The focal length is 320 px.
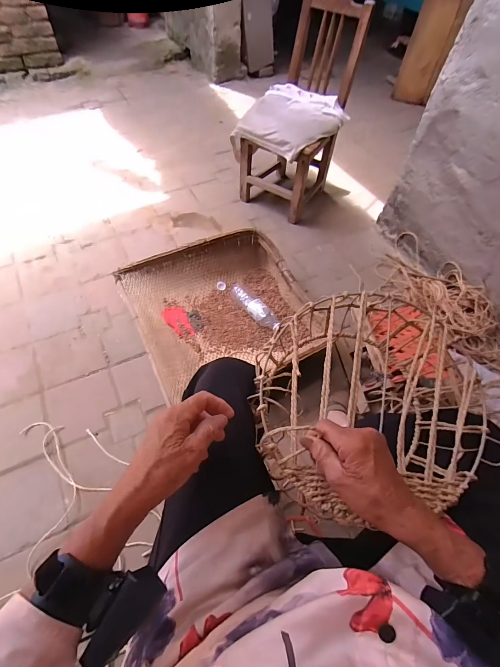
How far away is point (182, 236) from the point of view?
1.447 m

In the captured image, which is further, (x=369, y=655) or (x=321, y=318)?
(x=321, y=318)

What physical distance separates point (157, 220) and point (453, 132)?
1152 millimetres

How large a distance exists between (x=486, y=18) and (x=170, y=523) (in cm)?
143.5

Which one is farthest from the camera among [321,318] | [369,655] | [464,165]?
[464,165]

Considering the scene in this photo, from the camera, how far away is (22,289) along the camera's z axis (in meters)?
1.233

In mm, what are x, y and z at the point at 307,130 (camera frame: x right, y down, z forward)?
(214, -763, 1345)

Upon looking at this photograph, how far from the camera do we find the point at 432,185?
4.188 feet

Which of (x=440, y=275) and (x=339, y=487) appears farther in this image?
(x=440, y=275)

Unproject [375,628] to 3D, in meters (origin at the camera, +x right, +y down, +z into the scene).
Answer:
(0.094, 0.224, 0.224)

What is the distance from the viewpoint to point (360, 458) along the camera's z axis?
30.0cm

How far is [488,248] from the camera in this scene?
1175 millimetres

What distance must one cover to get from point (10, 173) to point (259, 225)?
1.364m

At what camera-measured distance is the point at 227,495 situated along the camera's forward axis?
43.8 cm

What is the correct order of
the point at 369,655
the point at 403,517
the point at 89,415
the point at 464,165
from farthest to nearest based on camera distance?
the point at 464,165 → the point at 89,415 → the point at 403,517 → the point at 369,655

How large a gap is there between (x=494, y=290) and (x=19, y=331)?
165.8cm

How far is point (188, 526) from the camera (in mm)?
383

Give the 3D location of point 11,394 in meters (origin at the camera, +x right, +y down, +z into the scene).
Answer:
(-0.736, 0.194, 0.944)

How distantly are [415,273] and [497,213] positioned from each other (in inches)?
12.80

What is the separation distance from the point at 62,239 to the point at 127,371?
2.525ft

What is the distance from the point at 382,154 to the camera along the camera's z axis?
212.5 centimetres

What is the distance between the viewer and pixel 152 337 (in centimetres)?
105.0

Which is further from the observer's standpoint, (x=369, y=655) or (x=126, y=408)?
(x=126, y=408)
